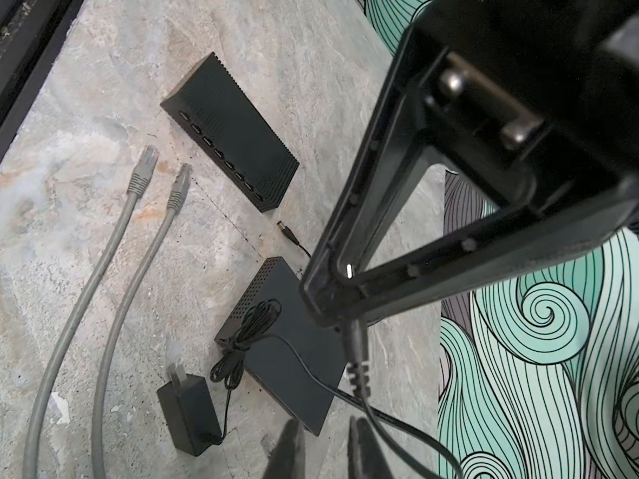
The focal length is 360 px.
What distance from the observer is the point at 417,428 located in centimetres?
61.8

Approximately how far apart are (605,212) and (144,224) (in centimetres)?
31.1

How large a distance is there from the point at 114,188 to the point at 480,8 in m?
0.287

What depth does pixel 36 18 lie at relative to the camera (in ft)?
0.859

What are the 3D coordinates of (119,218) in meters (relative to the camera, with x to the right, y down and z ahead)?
(-0.154, -0.015, 0.286)

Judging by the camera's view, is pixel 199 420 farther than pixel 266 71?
No

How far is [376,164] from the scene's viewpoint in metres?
0.100

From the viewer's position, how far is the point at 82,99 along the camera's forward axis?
0.281 m

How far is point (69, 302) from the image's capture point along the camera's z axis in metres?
0.261

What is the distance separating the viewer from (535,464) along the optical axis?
0.603 meters

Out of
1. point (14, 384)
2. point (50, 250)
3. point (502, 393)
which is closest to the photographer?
point (14, 384)

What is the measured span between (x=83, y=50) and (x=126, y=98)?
0.041 meters

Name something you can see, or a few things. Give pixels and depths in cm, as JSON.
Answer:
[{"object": "square black box", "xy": [285, 360], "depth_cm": 37.7}, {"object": "switch", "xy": [230, 135], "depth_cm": 35.1}, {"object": "black power adapter", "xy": [188, 417], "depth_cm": 29.5}]

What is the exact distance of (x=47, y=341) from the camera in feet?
0.819

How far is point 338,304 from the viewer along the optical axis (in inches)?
4.00

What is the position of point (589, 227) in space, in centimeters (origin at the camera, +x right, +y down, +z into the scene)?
(5.5, -0.2, 7.3)

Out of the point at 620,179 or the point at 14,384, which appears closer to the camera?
the point at 620,179

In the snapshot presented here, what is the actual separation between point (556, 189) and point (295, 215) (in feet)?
1.252
